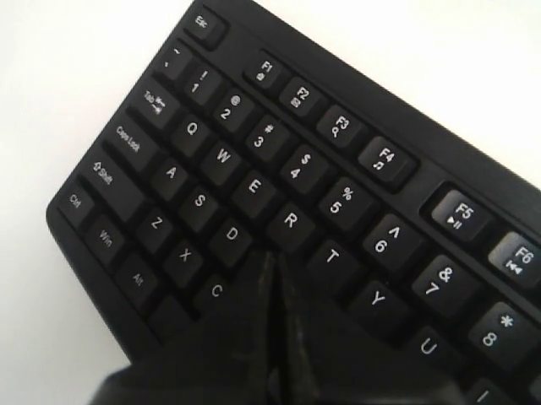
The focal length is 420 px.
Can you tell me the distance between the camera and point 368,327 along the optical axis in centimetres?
13.1

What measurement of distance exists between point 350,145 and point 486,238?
50 millimetres

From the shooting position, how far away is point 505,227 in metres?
0.123

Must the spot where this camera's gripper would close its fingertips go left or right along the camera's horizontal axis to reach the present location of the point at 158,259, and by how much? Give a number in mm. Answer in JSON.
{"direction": "left", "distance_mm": 46}

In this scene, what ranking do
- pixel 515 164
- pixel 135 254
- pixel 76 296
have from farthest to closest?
1. pixel 76 296
2. pixel 135 254
3. pixel 515 164

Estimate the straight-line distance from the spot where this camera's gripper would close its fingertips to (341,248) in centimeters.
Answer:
3.2

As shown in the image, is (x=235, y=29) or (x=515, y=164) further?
(x=235, y=29)

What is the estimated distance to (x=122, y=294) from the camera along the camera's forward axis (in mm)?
175

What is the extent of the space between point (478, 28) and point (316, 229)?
0.311ft

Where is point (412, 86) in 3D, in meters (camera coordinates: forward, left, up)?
(0.155, -0.053, 0.037)

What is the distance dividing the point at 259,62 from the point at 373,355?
0.126 meters

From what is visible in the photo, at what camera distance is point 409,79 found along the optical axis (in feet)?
0.513

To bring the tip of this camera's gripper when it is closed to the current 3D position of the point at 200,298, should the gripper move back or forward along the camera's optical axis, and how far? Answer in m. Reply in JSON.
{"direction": "forward", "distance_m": 0.035}

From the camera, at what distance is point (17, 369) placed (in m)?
0.205

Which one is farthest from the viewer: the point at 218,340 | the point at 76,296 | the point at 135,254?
the point at 76,296

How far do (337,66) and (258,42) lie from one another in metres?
0.036

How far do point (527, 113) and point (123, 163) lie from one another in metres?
0.156

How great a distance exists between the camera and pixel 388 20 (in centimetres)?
16.6

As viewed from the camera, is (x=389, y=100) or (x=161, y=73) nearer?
(x=389, y=100)

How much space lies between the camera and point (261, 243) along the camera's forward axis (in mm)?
151

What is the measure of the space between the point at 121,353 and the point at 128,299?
0.096ft

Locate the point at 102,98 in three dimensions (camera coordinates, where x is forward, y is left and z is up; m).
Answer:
(0.210, 0.084, 0.044)

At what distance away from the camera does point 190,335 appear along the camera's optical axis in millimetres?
71

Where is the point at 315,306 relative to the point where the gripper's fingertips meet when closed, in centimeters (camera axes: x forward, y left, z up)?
(-3.7, -0.8, 1.0)

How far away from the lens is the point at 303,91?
0.153m

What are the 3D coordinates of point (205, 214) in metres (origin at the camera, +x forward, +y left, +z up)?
(0.161, 0.025, -0.011)

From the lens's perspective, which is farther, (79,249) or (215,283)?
(79,249)
